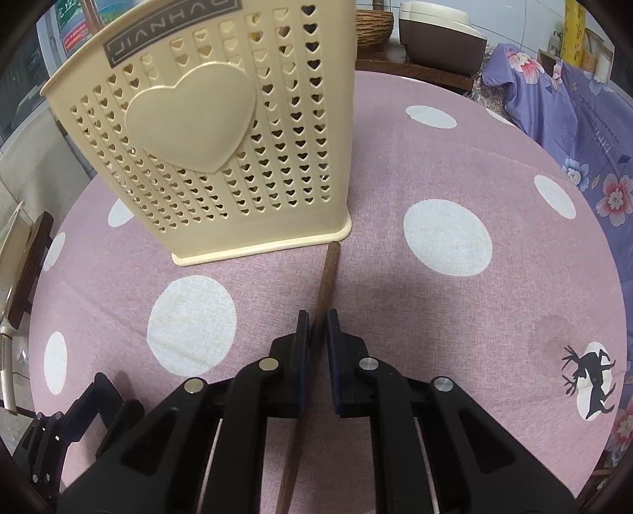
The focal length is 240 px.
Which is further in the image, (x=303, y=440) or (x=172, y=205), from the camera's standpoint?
(x=172, y=205)

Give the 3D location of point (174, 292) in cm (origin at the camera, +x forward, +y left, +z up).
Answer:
(14.8, 10.0, -2.6)

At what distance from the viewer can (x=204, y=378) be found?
0.12m

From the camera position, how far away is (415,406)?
66 mm

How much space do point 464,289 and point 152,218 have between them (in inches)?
7.65

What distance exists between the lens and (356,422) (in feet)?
0.32

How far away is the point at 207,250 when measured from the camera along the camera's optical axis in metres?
0.15

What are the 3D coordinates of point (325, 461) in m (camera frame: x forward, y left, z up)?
(0.088, -0.004, -0.101)

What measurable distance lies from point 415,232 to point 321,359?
0.10 metres

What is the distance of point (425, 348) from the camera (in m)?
0.12

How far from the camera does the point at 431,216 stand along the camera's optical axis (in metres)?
0.16

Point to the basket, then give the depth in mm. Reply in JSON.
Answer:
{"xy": [221, 158], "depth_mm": 94}

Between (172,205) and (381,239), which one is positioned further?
(381,239)

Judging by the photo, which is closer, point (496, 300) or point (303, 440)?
point (303, 440)

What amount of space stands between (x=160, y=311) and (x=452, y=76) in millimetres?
713

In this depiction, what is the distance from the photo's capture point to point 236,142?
3.50 inches

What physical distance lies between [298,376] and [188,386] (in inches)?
1.53

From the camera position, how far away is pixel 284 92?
0.242 ft
